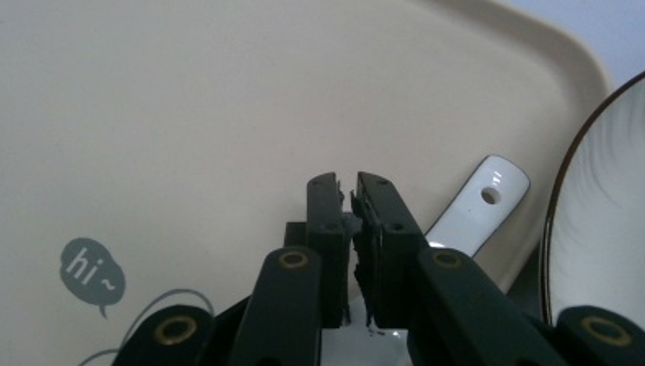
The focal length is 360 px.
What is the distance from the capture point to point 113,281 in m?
0.128

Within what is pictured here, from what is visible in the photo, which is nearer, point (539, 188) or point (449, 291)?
point (449, 291)

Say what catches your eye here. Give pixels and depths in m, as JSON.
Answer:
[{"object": "white spoon", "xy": [480, 201], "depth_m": 0.115}]

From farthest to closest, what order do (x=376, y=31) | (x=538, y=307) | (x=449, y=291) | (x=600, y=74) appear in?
(x=376, y=31), (x=600, y=74), (x=538, y=307), (x=449, y=291)

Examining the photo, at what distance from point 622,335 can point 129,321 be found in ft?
0.440

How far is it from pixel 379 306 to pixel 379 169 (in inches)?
2.69

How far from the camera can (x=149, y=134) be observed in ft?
0.490

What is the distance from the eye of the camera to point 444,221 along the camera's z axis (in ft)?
0.373

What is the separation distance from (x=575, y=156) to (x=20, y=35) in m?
0.248

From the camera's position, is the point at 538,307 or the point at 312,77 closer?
the point at 538,307

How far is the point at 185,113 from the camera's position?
15.2cm

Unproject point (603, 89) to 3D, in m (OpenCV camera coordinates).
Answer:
(0.100, -0.033, 0.127)

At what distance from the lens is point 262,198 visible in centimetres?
13.5

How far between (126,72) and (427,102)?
0.446ft

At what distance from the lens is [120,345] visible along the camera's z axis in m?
0.119

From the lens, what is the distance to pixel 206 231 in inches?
5.19

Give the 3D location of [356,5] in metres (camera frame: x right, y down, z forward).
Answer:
(0.016, -0.082, 0.164)

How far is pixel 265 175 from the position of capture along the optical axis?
0.138 meters
